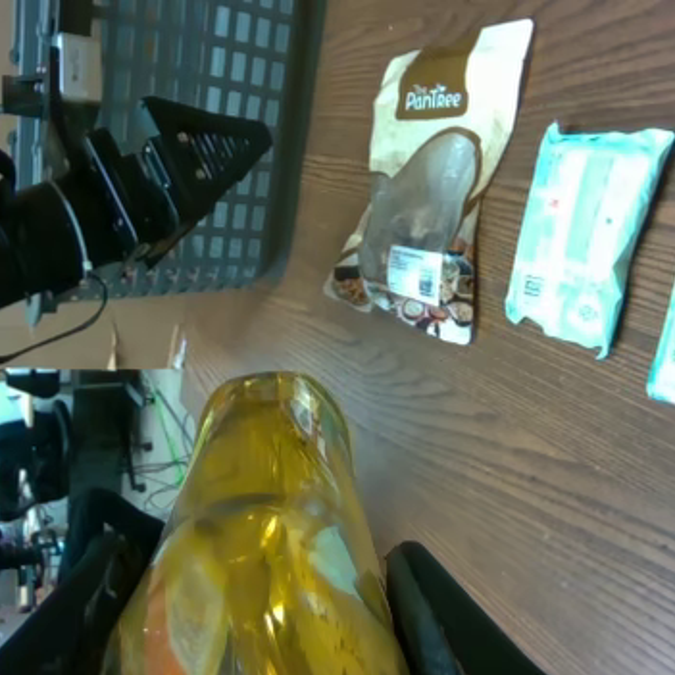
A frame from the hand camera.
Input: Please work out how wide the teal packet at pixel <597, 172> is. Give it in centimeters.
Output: Around 7.0 cm.
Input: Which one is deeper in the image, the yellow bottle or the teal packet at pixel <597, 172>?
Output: The teal packet.
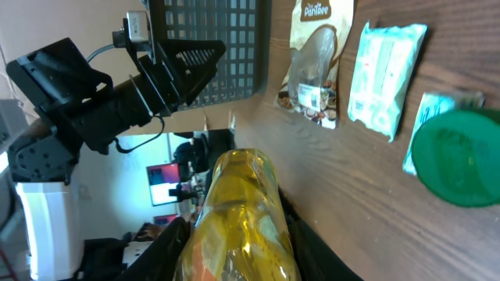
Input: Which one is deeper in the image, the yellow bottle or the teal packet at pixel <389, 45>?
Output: The teal packet.
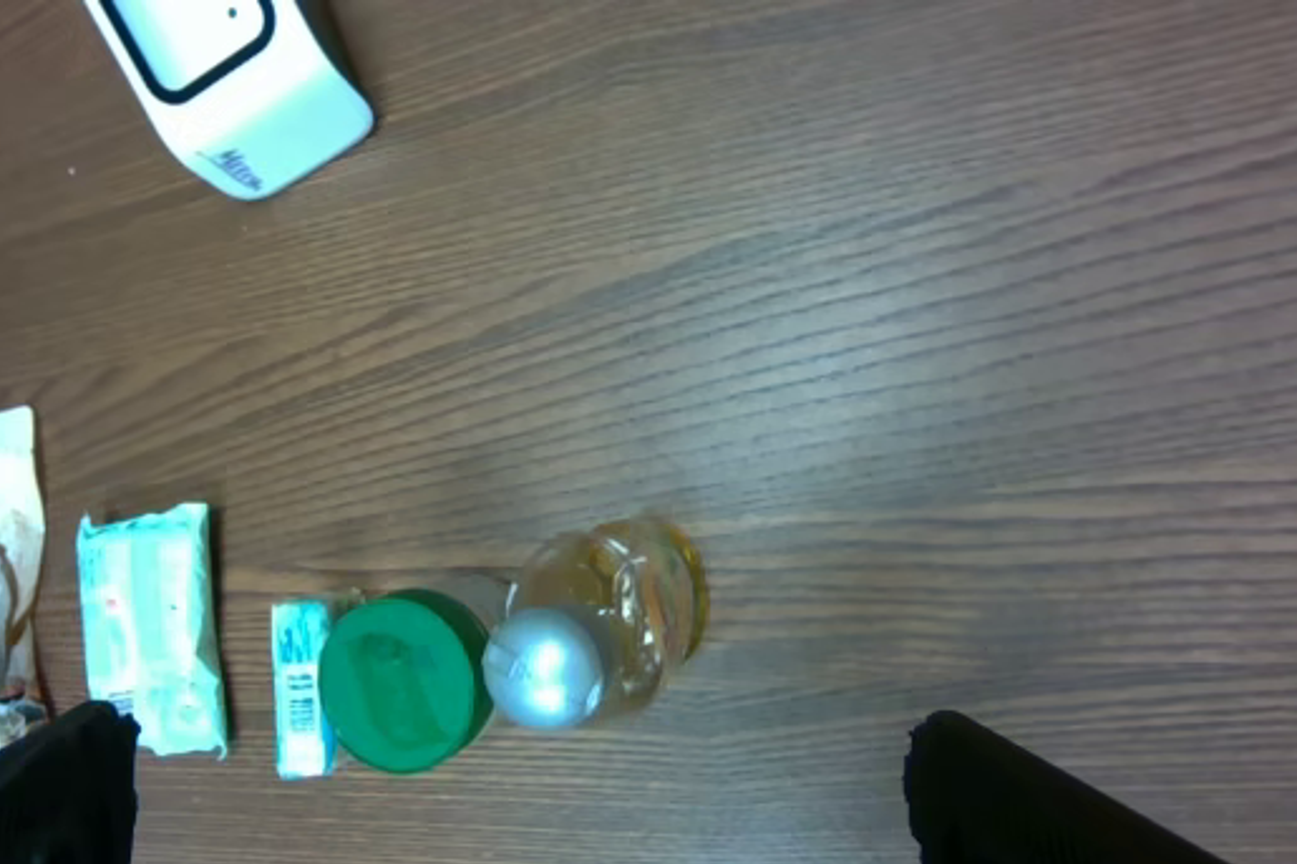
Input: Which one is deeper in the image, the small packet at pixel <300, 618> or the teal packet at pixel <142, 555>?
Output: The teal packet.
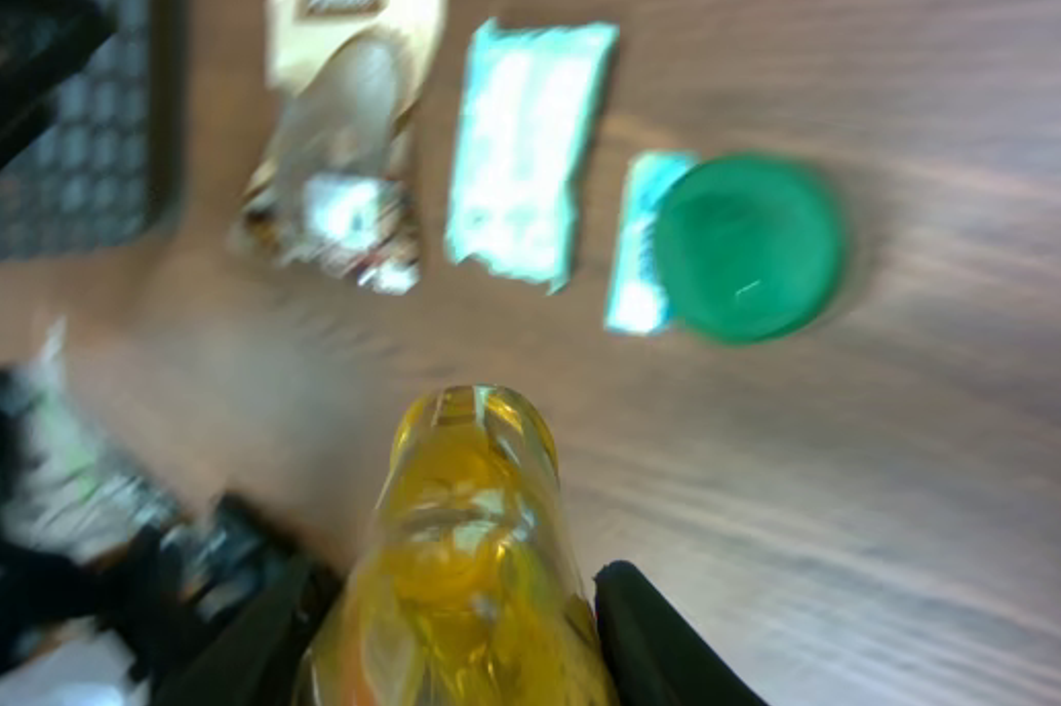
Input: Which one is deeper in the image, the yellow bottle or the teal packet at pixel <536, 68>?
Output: The teal packet.
